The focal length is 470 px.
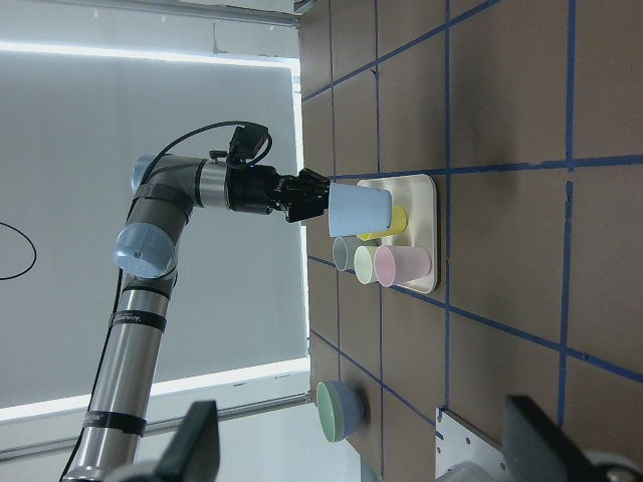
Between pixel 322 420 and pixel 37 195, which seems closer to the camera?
pixel 322 420

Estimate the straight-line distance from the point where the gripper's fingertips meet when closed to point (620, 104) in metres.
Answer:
0.517

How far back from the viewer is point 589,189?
1.825 feet

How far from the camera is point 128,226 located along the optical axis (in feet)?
2.100

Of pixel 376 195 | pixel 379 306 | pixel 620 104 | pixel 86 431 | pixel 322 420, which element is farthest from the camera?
pixel 322 420

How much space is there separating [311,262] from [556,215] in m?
0.918

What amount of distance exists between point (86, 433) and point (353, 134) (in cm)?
82.2

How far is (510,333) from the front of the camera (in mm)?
692

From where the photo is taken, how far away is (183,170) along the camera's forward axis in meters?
0.688

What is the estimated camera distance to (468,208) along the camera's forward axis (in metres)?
0.758

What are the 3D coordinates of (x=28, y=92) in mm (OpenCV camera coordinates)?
(-1273, -641, 2006)

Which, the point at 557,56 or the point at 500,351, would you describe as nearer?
the point at 557,56

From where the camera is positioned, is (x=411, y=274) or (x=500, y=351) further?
(x=411, y=274)

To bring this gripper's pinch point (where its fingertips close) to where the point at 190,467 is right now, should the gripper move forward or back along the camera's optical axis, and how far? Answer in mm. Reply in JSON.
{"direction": "back", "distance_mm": 45}

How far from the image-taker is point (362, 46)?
1048 mm

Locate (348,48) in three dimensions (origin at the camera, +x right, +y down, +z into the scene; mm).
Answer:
(58, -458, 1111)

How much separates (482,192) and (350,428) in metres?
0.717

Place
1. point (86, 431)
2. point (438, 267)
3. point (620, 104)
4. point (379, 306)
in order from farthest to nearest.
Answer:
point (379, 306)
point (438, 267)
point (86, 431)
point (620, 104)

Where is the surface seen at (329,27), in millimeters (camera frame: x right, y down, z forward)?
(14, -551, 1204)

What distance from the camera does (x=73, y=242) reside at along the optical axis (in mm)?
2108

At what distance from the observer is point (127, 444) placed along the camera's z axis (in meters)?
0.584

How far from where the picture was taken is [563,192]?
1.939 feet

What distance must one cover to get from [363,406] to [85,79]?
73.08 inches

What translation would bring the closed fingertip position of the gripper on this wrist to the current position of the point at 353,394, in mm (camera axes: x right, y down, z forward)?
(64, 333, 1031)

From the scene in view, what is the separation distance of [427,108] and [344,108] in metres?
0.356

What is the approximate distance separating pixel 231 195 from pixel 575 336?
502 mm

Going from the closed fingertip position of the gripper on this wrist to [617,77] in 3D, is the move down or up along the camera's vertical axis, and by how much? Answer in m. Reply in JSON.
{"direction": "up", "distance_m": 0.238}
